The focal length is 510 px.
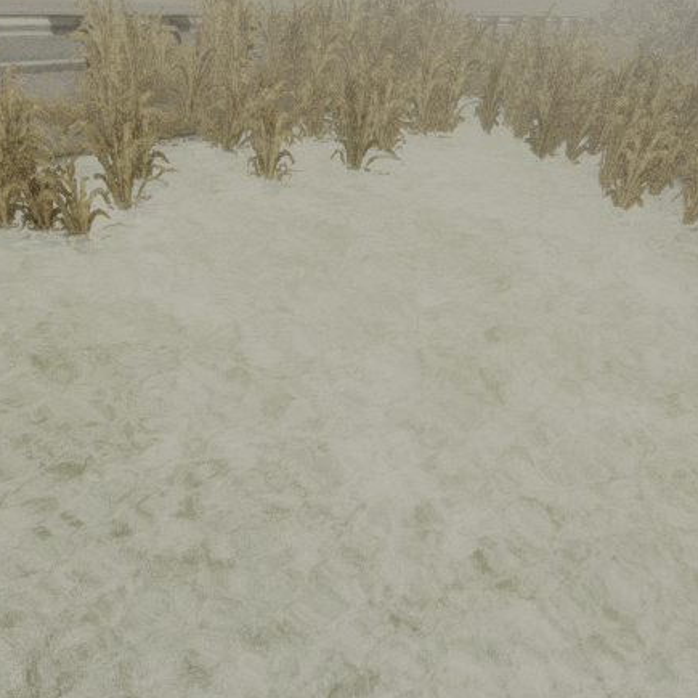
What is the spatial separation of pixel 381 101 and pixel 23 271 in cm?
645

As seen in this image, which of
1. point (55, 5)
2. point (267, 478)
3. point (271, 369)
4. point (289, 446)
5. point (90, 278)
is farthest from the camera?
point (55, 5)

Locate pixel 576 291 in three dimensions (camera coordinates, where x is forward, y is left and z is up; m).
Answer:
(7.39, -3.23, 0.80)

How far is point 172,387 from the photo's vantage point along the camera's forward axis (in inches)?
196

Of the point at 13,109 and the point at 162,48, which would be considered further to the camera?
the point at 162,48

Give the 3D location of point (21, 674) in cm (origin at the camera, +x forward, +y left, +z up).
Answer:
(292, 195, -194)

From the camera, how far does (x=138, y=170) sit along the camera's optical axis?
288 inches

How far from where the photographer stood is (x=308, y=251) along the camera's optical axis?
24.7ft

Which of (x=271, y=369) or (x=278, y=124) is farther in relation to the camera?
(x=278, y=124)

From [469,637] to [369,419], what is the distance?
6.95 feet

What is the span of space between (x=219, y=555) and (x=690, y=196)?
33.7 feet

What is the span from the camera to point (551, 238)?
856cm

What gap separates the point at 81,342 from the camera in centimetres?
533

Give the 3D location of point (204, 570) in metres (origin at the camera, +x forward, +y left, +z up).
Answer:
(3.57, 1.03, -1.59)

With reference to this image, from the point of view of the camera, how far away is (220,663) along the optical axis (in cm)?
311

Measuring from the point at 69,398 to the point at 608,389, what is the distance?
222 inches

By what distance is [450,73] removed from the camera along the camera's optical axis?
1039 cm

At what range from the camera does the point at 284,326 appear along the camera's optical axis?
6.01 meters

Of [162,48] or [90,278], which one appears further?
[162,48]

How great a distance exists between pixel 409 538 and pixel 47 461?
3.02 metres

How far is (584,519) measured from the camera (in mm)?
4365

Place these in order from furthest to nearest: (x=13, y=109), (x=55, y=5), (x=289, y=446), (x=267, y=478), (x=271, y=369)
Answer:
(x=55, y=5) → (x=13, y=109) → (x=271, y=369) → (x=289, y=446) → (x=267, y=478)

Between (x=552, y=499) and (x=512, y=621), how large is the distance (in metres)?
1.27
